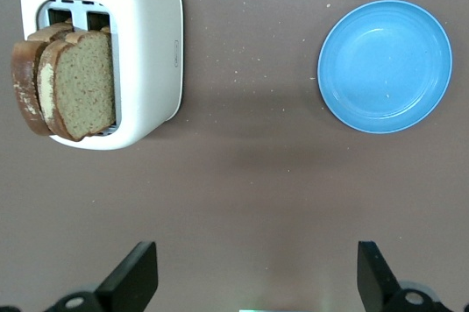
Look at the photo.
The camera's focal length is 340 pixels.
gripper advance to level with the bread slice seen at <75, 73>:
0.177m
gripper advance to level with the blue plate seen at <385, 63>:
0.364m
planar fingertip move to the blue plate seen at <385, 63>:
0.170m to the right, then 0.118m up
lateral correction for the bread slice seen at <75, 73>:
left
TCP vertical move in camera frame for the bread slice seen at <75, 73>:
up
